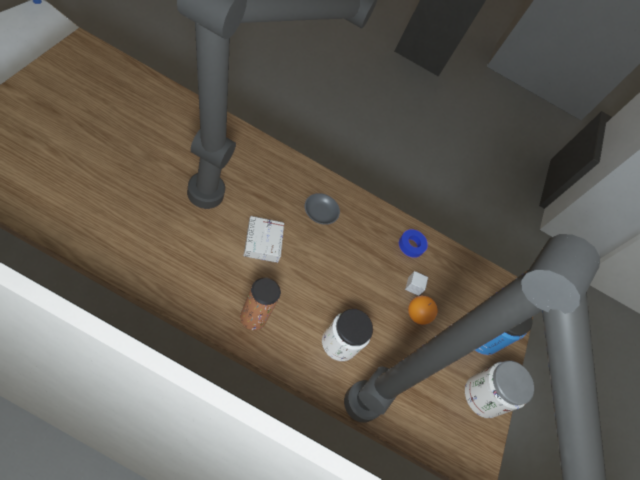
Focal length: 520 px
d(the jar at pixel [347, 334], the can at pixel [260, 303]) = 174 mm
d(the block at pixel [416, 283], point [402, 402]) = 254 mm
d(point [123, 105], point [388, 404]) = 868 mm
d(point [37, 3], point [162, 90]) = 886 mm
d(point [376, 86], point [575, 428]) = 2424 mm
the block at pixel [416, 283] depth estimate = 1121 mm
